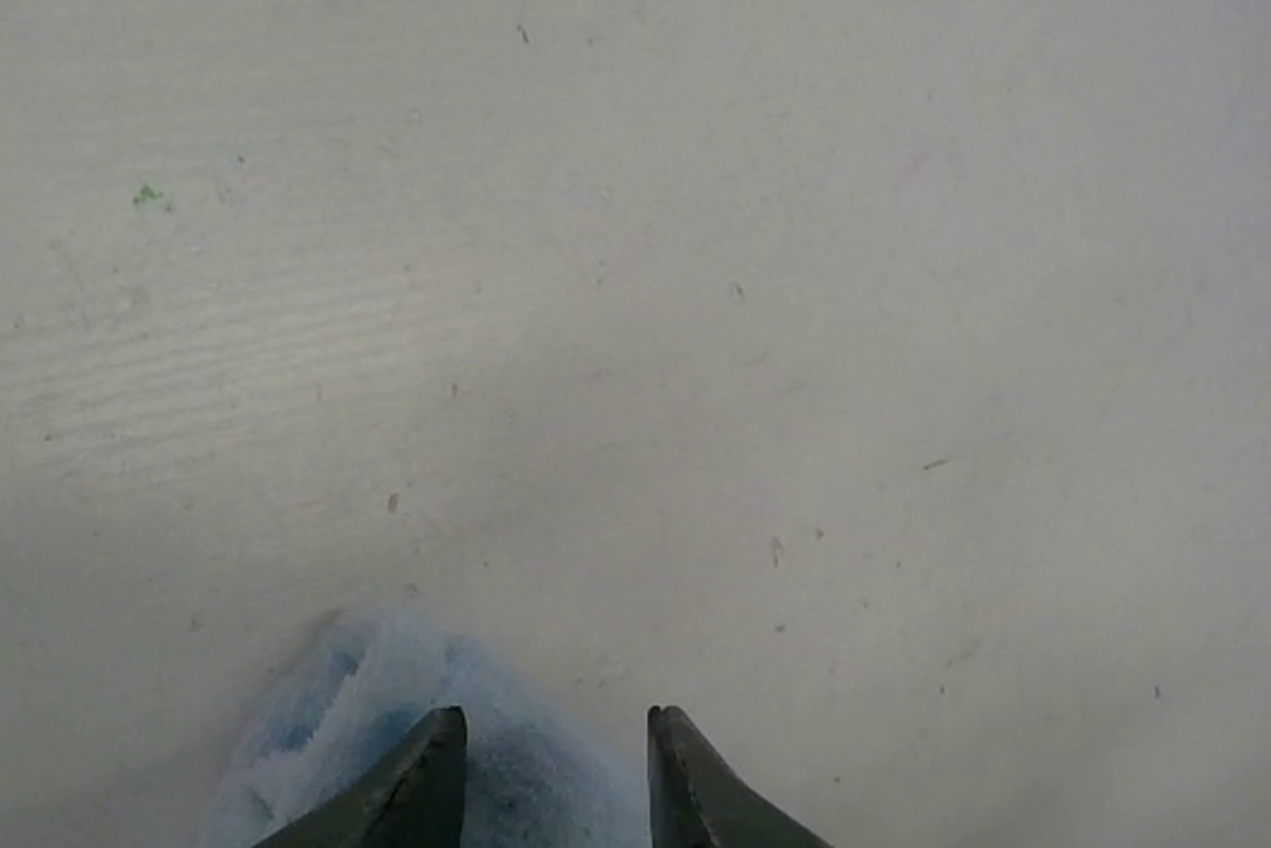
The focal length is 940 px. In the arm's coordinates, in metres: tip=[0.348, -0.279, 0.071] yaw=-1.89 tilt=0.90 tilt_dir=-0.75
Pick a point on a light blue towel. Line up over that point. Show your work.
Light blue towel: pixel (559, 839)
Spot straight below the gripper: (448, 671)
Gap right in the image ≈ 0.021 m
Gap up in the image ≈ -0.035 m
Image right, in the arm's axes = (cos(yaw), sin(yaw)) = (cos(-1.89), sin(-1.89)) = (-0.314, -0.949)
Image up, in the arm's axes = (-sin(yaw), cos(yaw)) = (0.949, -0.314)
Move = gap right × image right + gap up × image up = 0.021 × (-0.314, -0.949) + (-0.035) × (0.949, -0.314) = (-0.040, -0.009) m
New position = tip + move = (0.348, -0.279) + (-0.040, -0.009) = (0.308, -0.288) m
Length of the move = √((-0.040)² + (-0.009)²) = 0.041 m
Lined up before the move (within 0.02 m)? 0.041 ≥ 0.02, so no
